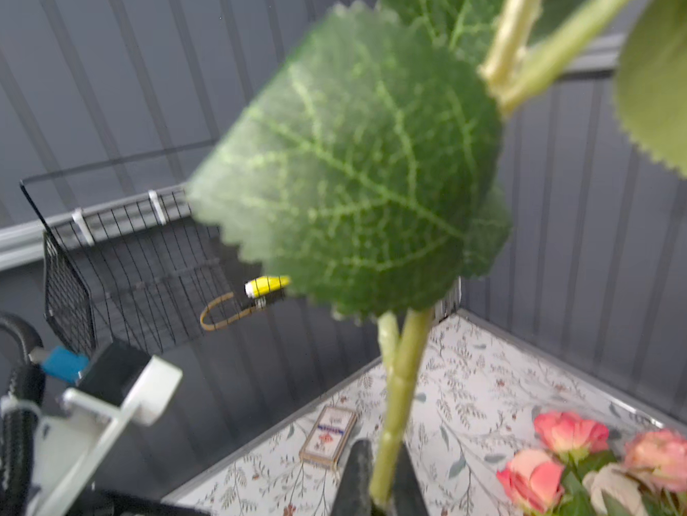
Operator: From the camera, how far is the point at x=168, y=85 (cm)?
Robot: About 43.8 cm
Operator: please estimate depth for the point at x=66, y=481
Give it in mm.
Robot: About 183 mm
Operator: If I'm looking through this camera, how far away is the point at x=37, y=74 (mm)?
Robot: About 384 mm
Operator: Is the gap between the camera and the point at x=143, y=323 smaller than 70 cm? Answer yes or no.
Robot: Yes
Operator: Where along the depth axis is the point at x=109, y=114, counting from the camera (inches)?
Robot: About 16.5 in
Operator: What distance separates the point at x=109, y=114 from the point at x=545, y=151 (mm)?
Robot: About 578 mm
